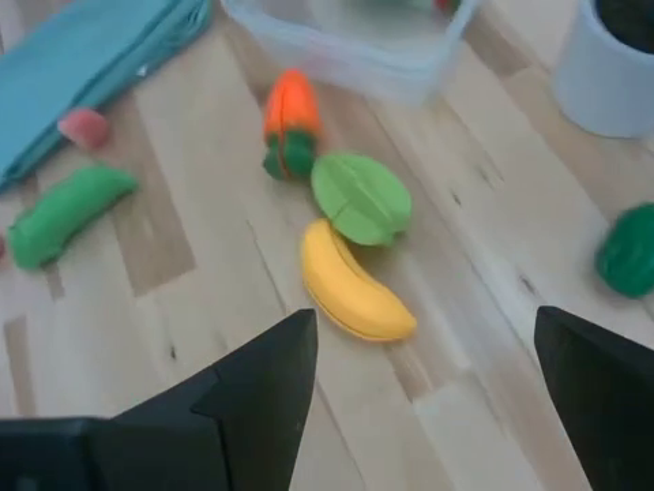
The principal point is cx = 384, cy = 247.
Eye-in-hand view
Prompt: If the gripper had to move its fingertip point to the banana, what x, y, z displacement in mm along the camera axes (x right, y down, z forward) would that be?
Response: (-27, 13, 150)

